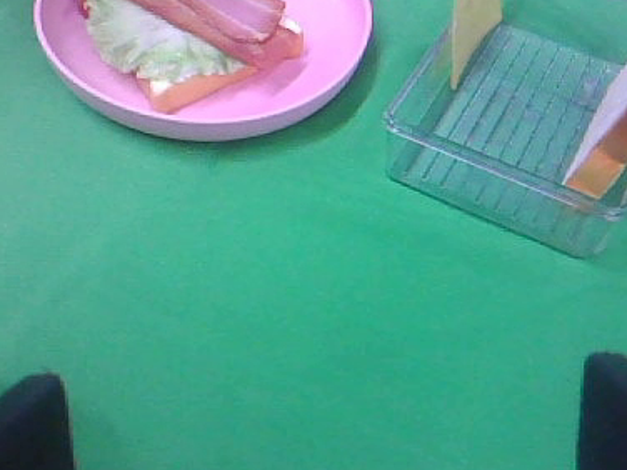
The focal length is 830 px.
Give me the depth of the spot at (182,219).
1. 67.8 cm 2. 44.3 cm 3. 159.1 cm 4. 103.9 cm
2

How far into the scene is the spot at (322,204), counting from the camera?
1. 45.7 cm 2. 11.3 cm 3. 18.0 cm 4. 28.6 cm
1

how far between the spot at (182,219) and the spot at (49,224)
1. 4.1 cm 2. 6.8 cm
2

